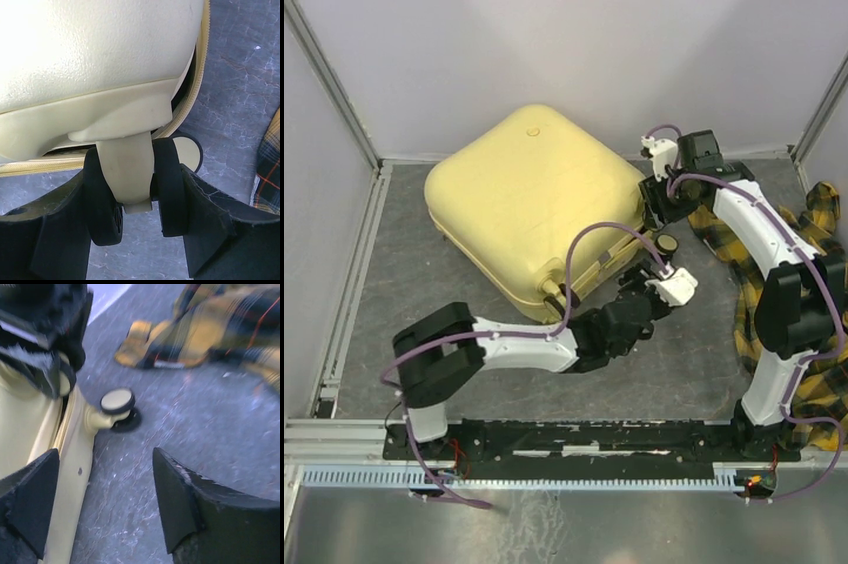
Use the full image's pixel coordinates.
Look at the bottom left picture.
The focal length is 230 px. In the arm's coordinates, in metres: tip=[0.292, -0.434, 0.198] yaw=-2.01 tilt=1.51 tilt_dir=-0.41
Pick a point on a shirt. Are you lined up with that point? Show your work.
Shirt: at (221, 325)
Going straight down, the gripper lands at: (162, 515)
Error right in the picture ≈ 0.134 m
Error up in the picture ≈ 0.230 m
Picture right, in the arm's axes = (cos(yaw), sin(yaw)) = (cos(-2.01), sin(-2.01)) = (-0.425, -0.905)
Picture up, in the arm's axes = (-sin(yaw), cos(yaw)) = (0.905, -0.425)
Move = error right × picture right + error up × picture up = 0.134 × (-0.425, -0.905) + 0.230 × (0.905, -0.425) = (0.151, -0.219) m
New position = tip + move = (0.292, -0.434) + (0.151, -0.219) = (0.443, -0.653) m
Distance to move = √(0.151² + (-0.219)²) = 0.266 m
Lined up (within 0.02 m)? 0.266 ≥ 0.02, so no
